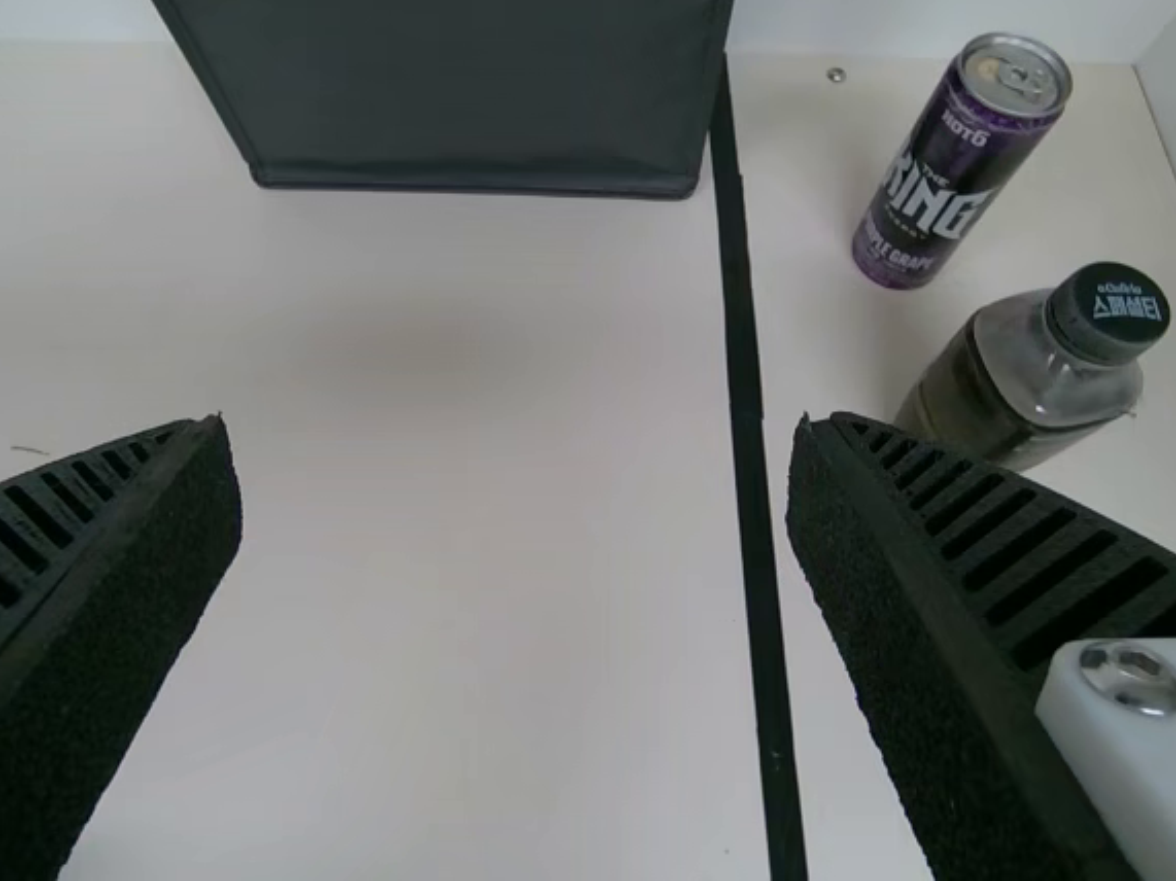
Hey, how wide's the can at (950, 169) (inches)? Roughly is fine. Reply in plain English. The real-world width of the can at (950, 169) is close to 2 in.
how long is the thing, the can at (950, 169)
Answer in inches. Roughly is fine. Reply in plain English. The true length of the can at (950, 169), not its pixel size, is 6 in.
